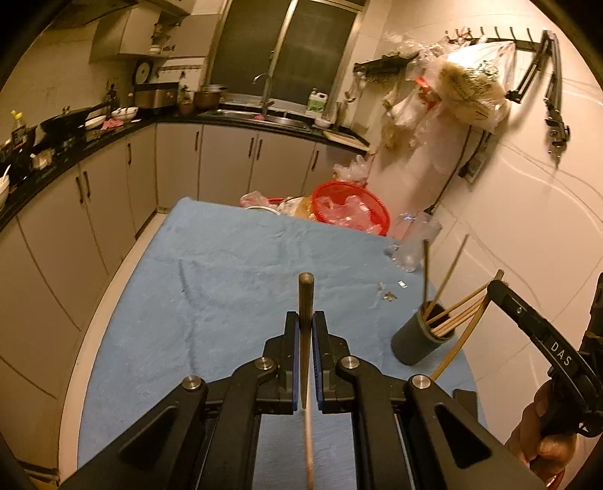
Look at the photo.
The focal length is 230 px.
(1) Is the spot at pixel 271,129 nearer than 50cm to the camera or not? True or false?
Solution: false
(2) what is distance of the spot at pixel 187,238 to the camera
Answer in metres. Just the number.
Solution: 0.441
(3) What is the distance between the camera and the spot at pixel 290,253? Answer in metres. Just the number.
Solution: 0.497
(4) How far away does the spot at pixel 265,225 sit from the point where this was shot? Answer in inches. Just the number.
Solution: 21.5
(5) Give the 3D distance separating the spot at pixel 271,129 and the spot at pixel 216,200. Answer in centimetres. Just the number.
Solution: 63.8
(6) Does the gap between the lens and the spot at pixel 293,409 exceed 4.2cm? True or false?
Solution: true
